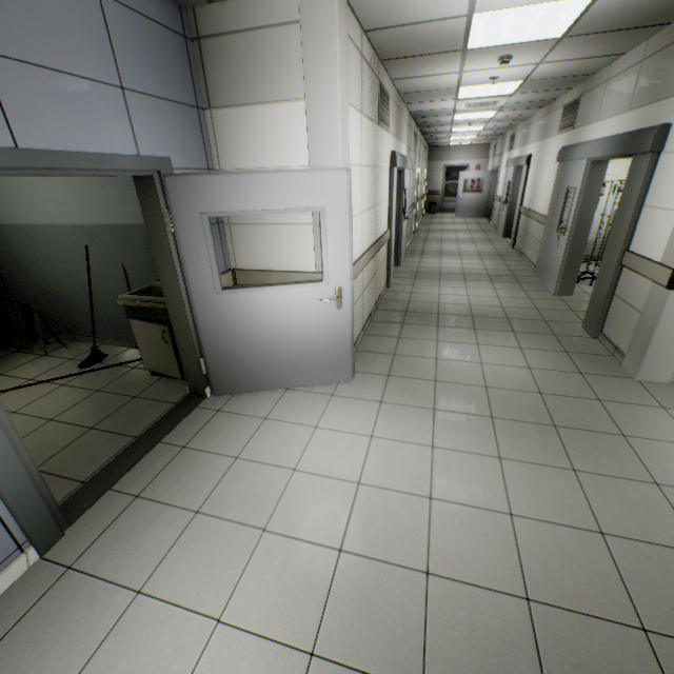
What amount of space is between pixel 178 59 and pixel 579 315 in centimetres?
580

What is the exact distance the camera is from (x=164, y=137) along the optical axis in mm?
2670

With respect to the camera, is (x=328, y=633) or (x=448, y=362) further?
(x=448, y=362)

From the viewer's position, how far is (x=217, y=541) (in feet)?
6.80

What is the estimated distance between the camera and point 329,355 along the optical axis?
3.44 metres

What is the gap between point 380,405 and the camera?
324cm

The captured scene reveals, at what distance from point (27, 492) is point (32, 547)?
35 cm

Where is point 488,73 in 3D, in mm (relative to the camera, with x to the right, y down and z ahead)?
(2186, -3816, 4875)

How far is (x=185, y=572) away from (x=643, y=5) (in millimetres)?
5706

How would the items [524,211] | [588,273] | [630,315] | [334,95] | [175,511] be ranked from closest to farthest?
[175,511]
[334,95]
[630,315]
[588,273]
[524,211]

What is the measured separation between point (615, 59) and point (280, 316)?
564cm

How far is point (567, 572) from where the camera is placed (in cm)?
185

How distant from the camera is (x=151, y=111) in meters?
2.53

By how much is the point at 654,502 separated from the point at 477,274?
18.8ft

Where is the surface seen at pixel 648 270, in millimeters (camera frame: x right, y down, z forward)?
(3126, -672, 3385)

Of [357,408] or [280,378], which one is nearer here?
[357,408]

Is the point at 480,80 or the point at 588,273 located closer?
the point at 480,80

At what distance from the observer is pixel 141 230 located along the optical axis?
3764 mm

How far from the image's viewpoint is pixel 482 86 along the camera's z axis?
565 centimetres

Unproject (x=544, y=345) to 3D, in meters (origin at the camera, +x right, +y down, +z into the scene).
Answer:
(2.61, 0.11, 4.23)

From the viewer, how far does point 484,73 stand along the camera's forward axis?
4871mm

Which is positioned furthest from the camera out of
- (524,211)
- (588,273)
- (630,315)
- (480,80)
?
(524,211)

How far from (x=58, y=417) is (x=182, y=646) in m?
2.64
